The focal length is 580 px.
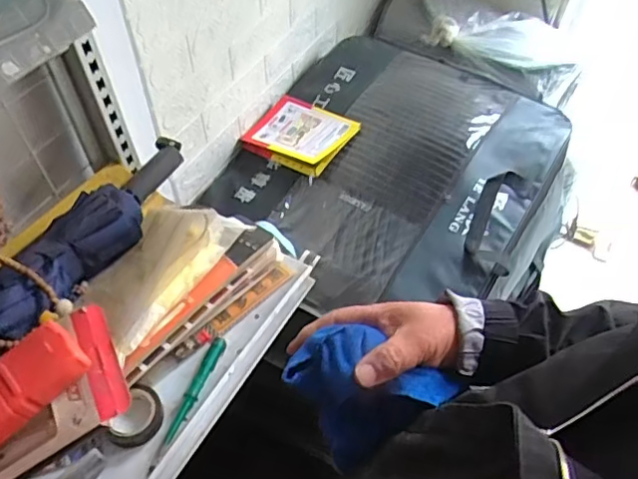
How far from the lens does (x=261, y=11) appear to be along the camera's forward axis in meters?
1.07

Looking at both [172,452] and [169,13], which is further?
[169,13]

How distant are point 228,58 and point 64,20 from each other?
0.58 meters

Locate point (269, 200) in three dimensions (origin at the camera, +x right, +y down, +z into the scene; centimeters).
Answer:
(-9.6, -7.7, 113.3)

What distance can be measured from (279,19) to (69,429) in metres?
0.85

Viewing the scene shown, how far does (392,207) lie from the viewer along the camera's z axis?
1056 mm

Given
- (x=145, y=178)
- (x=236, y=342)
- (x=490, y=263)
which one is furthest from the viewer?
(x=490, y=263)

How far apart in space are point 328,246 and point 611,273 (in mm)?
1180

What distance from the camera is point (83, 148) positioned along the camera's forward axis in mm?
761

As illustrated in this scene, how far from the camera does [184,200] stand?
42.79 inches

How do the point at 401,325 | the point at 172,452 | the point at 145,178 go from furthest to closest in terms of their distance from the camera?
the point at 145,178, the point at 172,452, the point at 401,325

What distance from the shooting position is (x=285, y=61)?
3.991 ft

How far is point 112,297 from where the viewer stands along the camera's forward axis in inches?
24.69

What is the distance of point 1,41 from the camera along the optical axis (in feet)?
1.50

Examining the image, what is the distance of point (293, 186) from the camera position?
1116 millimetres

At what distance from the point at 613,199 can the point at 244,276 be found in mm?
1329

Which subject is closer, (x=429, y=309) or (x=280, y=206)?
(x=429, y=309)

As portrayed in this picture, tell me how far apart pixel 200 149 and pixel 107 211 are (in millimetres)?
441

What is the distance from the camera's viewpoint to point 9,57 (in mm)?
464

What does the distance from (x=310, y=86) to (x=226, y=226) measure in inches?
26.23

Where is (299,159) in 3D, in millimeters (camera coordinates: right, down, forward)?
(-37, -154, 1108)

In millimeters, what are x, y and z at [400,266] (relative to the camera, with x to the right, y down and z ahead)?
(141, 47, 996)

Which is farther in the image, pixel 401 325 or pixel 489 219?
pixel 489 219
